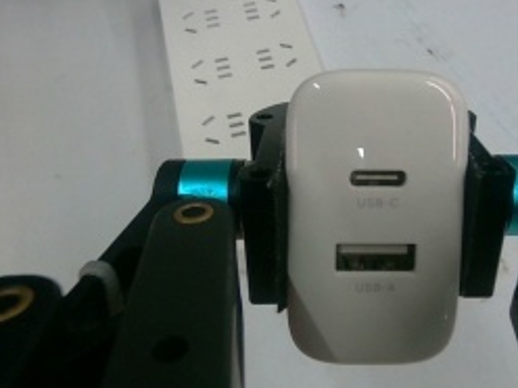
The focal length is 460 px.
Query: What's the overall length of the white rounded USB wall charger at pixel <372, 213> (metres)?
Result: Roughly 0.06 metres at its longest.
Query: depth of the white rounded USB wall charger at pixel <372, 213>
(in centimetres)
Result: About 9 centimetres.
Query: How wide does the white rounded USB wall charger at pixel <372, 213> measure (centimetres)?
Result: Best guess: 3 centimetres.
